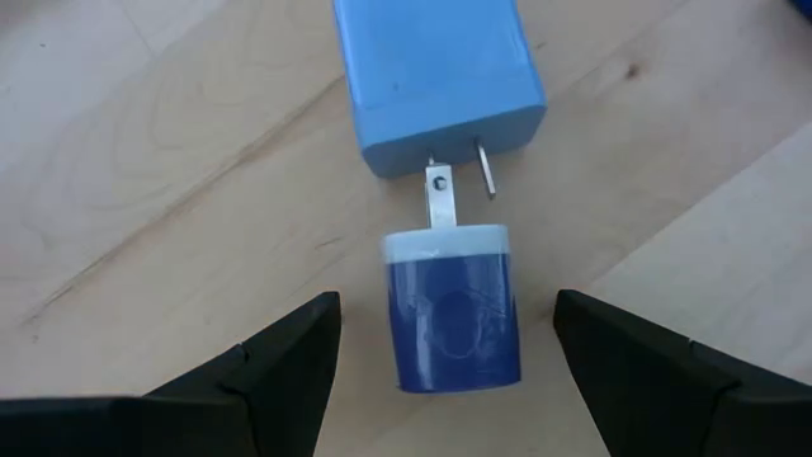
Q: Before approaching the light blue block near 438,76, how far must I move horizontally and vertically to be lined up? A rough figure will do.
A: left 3 millimetres, up 57 millimetres
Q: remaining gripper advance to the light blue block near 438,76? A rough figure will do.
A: 5 millimetres
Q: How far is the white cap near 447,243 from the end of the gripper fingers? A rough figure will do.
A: 28 millimetres
